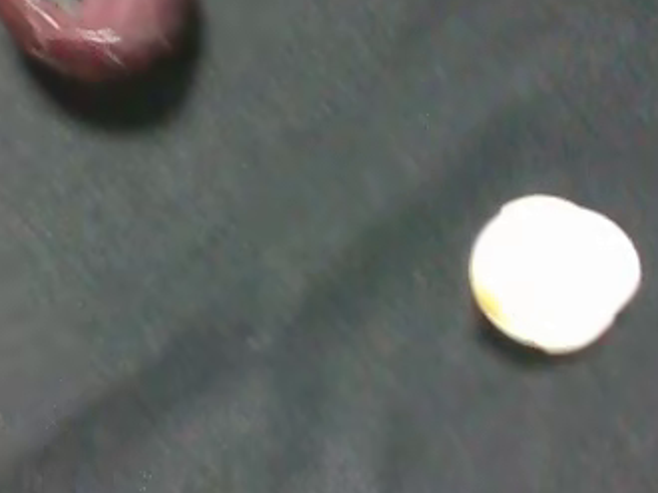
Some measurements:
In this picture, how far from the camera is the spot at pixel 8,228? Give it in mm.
382
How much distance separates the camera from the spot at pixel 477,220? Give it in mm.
409
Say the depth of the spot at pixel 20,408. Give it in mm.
385
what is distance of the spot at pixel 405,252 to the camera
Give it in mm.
406
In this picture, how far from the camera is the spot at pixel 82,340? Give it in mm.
388
